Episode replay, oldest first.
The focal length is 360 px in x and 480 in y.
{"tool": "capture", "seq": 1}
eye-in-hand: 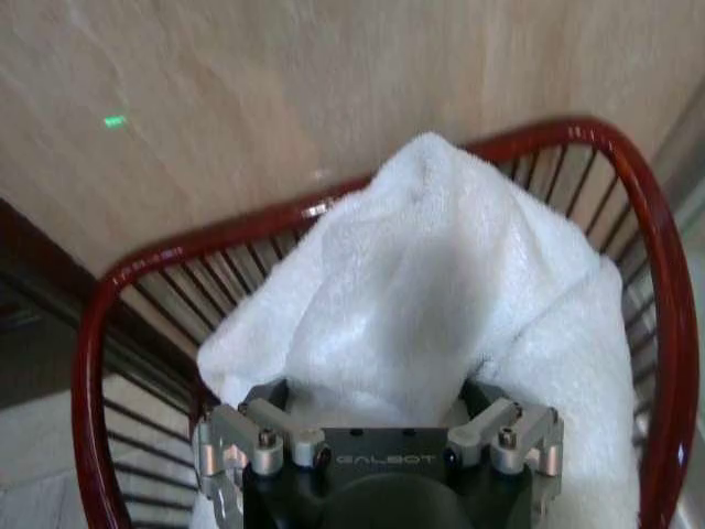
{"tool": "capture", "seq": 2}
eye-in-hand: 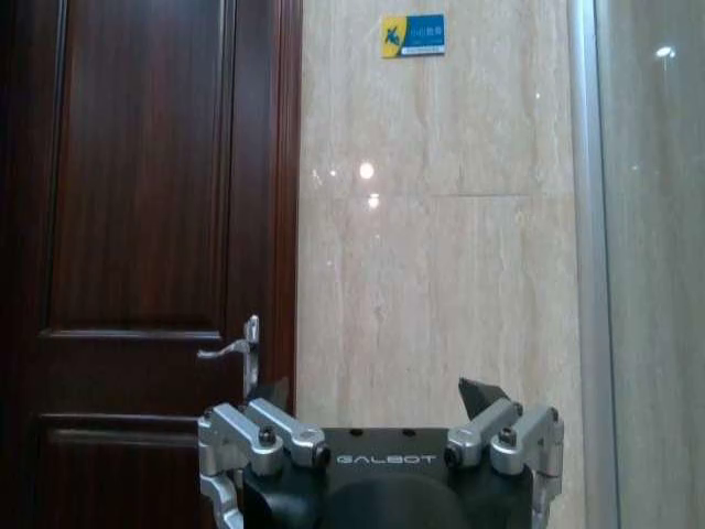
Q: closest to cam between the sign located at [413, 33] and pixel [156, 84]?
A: the sign located at [413, 33]
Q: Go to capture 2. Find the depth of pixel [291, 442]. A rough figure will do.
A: 5 inches
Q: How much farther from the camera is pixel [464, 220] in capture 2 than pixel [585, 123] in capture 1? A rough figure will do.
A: 16 inches
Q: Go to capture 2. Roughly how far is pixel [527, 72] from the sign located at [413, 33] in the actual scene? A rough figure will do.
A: 9 inches
